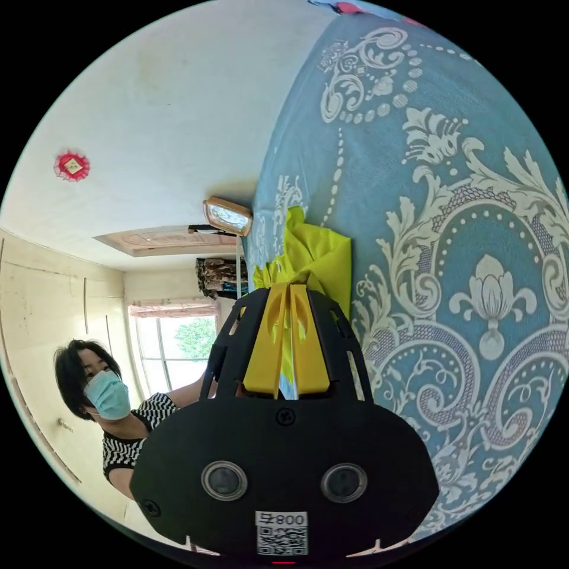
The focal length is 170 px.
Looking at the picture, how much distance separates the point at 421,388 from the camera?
0.090 metres

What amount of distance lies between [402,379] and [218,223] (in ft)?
4.461

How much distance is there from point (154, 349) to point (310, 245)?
4237 mm

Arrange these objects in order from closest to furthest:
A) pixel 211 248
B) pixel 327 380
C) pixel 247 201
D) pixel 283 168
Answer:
pixel 327 380 → pixel 283 168 → pixel 247 201 → pixel 211 248

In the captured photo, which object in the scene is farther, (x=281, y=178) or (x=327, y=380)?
(x=281, y=178)

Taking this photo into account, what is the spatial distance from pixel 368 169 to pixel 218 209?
1.075 m

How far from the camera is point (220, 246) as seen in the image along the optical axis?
2220 millimetres

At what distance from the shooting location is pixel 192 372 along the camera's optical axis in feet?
10.408

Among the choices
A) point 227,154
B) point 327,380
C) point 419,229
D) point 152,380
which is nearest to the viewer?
point 327,380

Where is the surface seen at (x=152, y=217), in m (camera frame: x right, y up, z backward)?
(-1.064, 0.551, -0.989)

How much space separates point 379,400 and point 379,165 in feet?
0.774

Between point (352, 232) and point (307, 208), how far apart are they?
5.77 inches

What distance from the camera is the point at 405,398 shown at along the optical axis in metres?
0.102

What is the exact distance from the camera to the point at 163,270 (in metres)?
2.856

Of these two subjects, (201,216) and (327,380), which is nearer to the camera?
(327,380)

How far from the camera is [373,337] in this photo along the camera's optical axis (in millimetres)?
149

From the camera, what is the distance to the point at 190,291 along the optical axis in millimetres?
3022

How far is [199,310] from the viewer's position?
2.992m

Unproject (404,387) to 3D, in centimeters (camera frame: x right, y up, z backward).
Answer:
(10.2, -8.6, -10.6)

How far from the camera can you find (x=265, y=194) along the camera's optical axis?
0.624 meters

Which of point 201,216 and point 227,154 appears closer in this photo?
point 227,154

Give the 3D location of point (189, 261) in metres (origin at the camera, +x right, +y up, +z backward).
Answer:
(-1.675, 0.448, -2.583)

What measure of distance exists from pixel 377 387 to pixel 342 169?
0.259 metres
